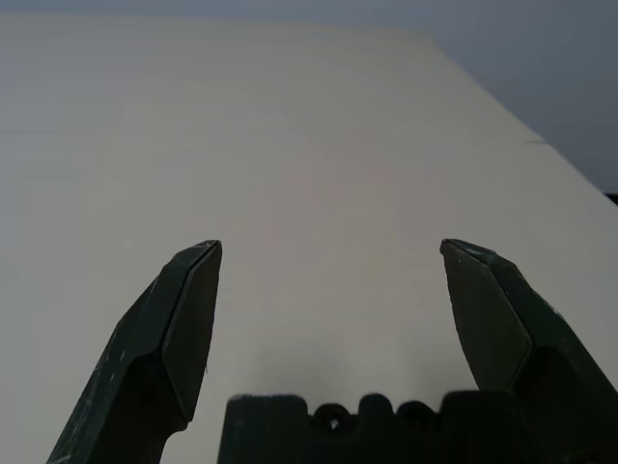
Input: How far from the camera would you say point column 125, row 416 is?
Output: 6.9 centimeters
Input: If I'm looking through this camera, how far away is point column 382, row 181?
Output: 33.9 centimeters
Input: Can you tell me which is farther away, point column 495, row 381 or point column 420, row 221?
Output: Point column 420, row 221
